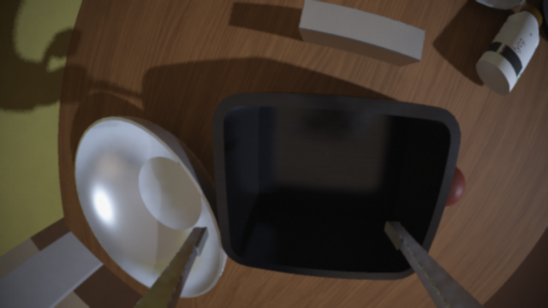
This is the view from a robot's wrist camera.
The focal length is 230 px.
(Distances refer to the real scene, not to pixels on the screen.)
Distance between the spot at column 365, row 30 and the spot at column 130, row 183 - 33 cm
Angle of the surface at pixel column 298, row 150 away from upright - 90 degrees
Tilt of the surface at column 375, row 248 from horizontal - 90 degrees
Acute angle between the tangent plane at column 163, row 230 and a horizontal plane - 30 degrees
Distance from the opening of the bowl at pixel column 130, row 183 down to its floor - 7 cm
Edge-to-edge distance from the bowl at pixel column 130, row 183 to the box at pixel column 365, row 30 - 13 cm
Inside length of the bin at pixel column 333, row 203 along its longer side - 15 cm
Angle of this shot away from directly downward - 20 degrees
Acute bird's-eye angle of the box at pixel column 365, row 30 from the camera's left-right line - 11 degrees
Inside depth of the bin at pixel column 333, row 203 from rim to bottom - 8 cm
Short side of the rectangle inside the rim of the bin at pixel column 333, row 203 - 12 cm
